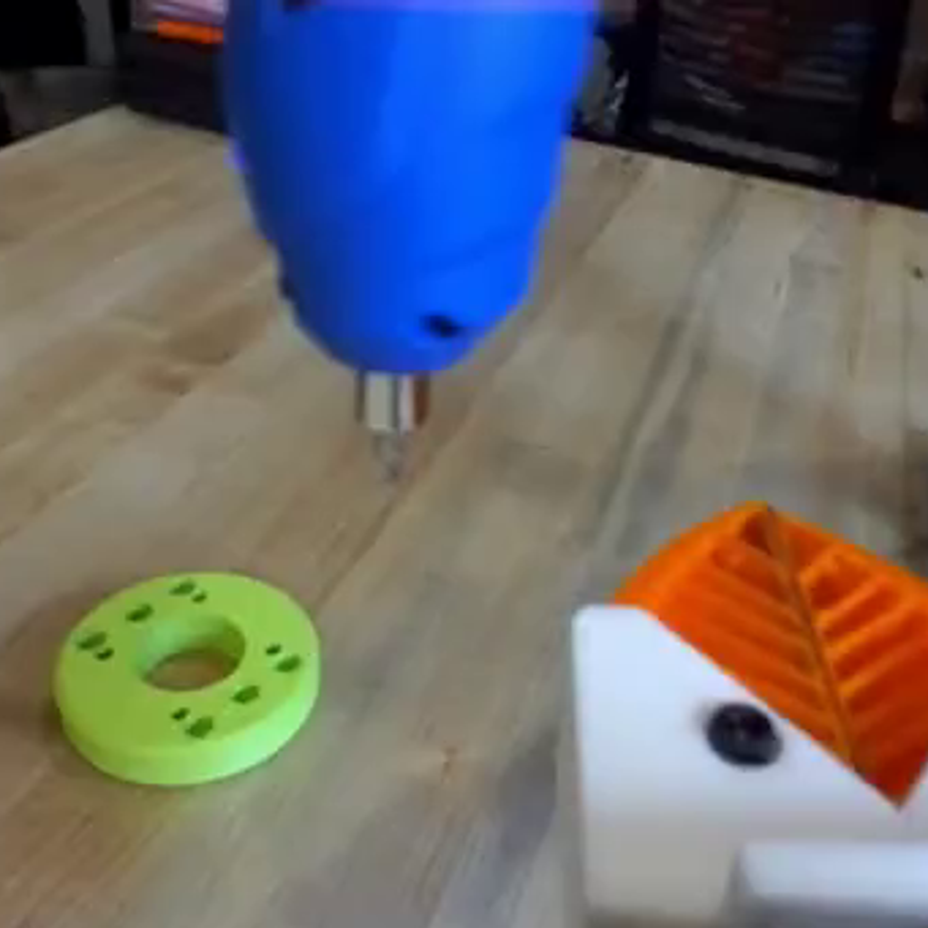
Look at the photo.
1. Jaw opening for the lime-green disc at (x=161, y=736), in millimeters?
86 mm
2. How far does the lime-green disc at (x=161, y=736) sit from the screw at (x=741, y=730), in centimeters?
25.2 cm
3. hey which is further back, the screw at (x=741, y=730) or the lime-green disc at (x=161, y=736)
the lime-green disc
